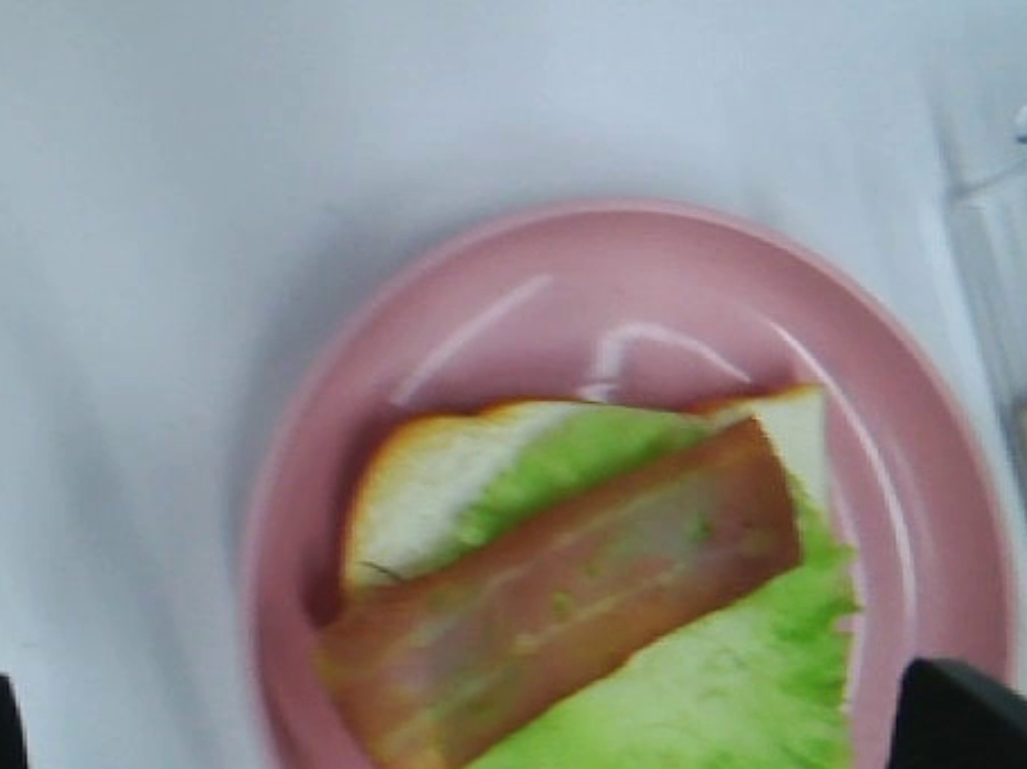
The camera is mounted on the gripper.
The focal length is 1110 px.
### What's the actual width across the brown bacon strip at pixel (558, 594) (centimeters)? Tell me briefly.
Around 4.2 cm, I'd say.

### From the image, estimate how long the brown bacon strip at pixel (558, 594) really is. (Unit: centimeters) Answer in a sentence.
I'd put the brown bacon strip at pixel (558, 594) at 12.3 cm.

